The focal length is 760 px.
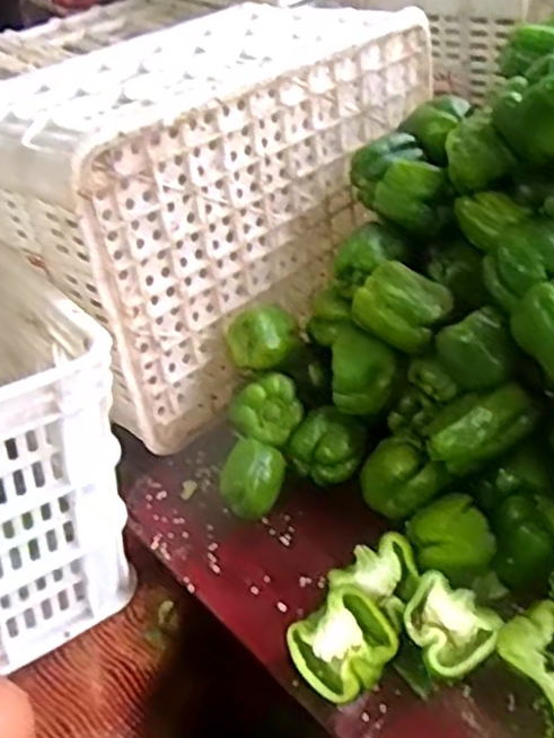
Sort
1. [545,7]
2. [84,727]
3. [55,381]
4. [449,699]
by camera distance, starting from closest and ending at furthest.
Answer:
[55,381]
[449,699]
[84,727]
[545,7]

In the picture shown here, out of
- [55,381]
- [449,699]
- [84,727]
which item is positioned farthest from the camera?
[84,727]

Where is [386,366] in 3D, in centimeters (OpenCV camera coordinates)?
(10.3, -0.3, 71.9)

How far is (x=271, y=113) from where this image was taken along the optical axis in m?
0.74

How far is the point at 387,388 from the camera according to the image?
0.74m

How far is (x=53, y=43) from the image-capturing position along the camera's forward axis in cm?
115.7

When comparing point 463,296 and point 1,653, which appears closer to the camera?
point 1,653

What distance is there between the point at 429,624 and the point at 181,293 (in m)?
0.36

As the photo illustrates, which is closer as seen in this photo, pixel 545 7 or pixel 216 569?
pixel 216 569

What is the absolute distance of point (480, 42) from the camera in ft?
3.35

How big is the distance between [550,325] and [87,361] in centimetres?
36.7

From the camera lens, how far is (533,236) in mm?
666

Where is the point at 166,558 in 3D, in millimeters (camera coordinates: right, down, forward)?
(-102, 175, 708)

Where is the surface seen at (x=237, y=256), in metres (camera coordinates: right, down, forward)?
(-0.040, -0.114, 0.770)

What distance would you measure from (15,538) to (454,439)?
14.94 inches

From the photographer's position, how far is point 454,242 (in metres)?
0.80

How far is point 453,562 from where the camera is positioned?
651 millimetres

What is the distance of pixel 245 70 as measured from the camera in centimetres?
75.4

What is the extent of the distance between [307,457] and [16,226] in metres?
0.38

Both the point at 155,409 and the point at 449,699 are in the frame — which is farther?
the point at 155,409

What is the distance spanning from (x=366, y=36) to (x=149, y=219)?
34.1 cm

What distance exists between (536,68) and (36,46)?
0.78m

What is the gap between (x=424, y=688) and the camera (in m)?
0.61
